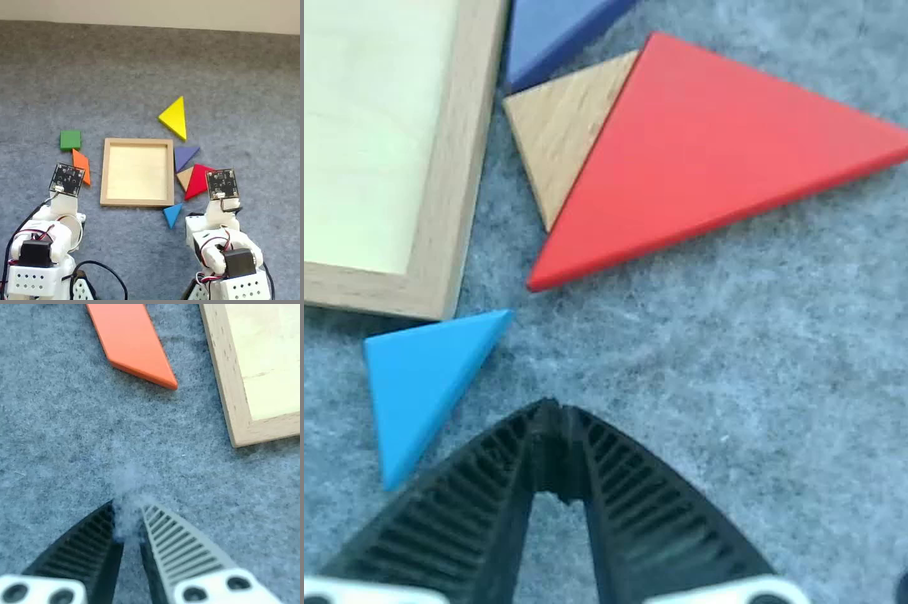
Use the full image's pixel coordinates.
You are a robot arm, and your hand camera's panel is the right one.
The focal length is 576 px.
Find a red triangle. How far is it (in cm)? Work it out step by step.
Pixel: (711, 168)
Edges: (662, 34), (730, 222)
Span in pixels = √((730 - 662)² + (222 - 34)²) = 200 px
Physical span ≈ 4.7 cm
Depth = focal length · physical span / span in pixels = 576 · 4.7 / 200 = 13.5 cm
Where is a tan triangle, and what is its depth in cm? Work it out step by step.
Pixel: (564, 135)
Edges: (507, 97), (593, 142)
Span in pixels = √((593 - 507)² + (142 - 97)²) = 97 px
Physical span ≈ 2.3 cm
Depth = focal length · physical span / span in pixels = 576 · 2.3 / 97 = 13.7 cm
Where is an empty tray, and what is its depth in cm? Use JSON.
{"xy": [462, 168], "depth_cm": 13.5}
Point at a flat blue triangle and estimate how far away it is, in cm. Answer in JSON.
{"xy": [423, 385], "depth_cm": 12.8}
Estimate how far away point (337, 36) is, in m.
0.147
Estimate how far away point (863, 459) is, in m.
0.127
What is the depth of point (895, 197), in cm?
13.6
